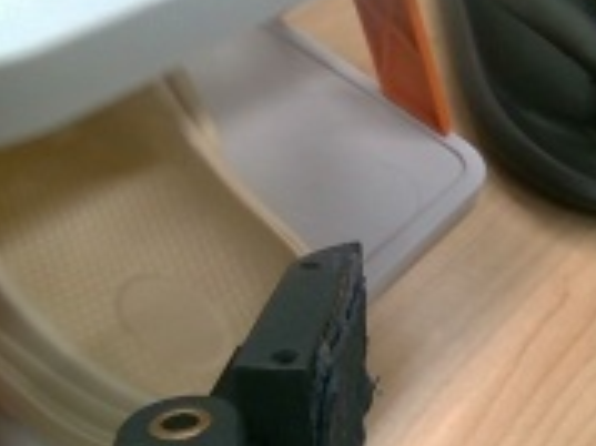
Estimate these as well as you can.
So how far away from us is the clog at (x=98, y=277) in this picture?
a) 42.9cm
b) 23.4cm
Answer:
b)
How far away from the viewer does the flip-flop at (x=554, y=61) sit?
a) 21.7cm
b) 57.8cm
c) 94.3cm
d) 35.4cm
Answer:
d)
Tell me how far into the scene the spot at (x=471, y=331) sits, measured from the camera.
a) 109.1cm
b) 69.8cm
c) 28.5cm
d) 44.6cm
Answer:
c)
